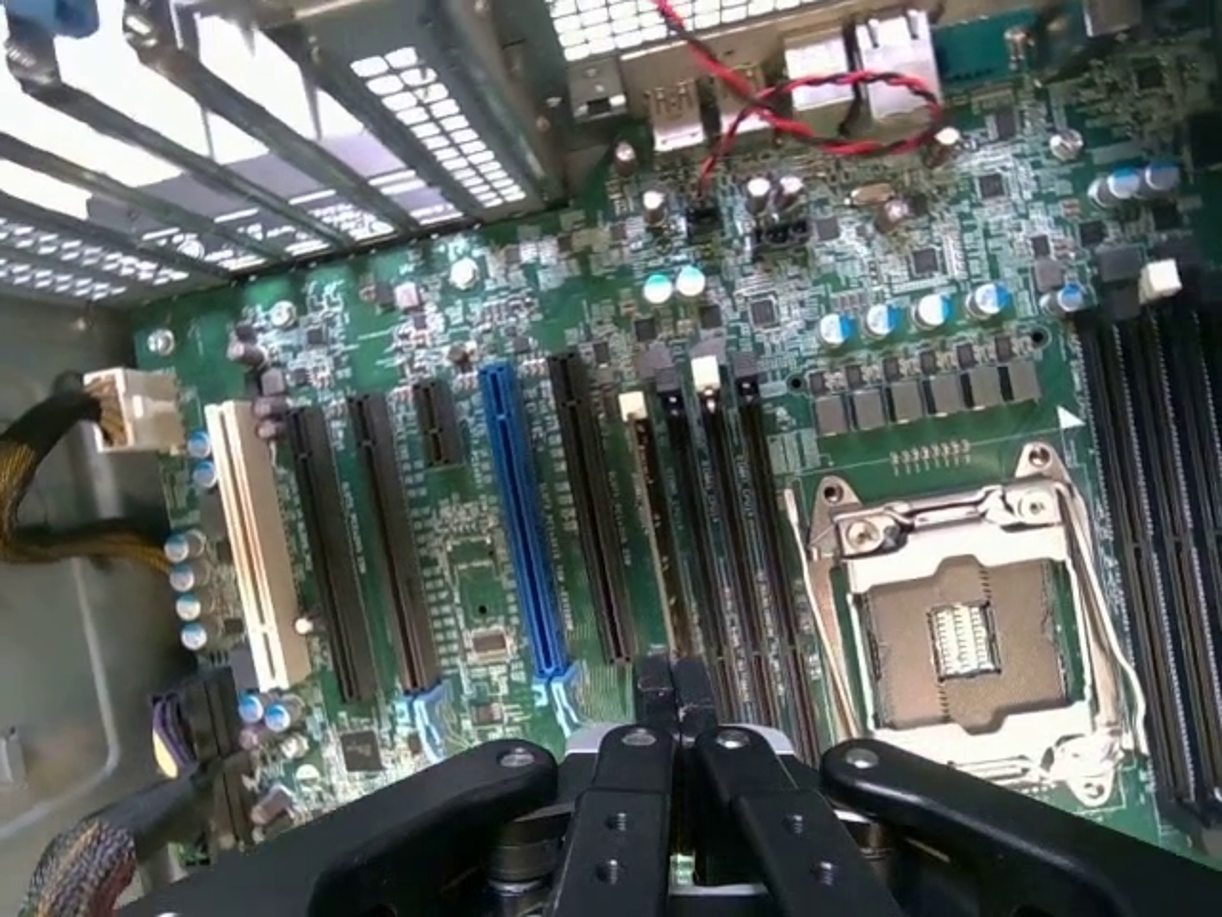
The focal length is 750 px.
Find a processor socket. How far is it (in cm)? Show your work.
Pixel: (957, 639)
Endpoints: (829, 661), (1106, 618)
Apparent size = sqrt((1106 - 829)**2 + (661 - 618)**2) = 280 px
True size ~ 7.7 cm
Distance = focal length * true size / apparent size = 750 * 7.7 / 280 = 20.6 cm
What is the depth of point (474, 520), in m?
0.225
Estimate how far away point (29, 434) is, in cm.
17.2
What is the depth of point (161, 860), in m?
0.221
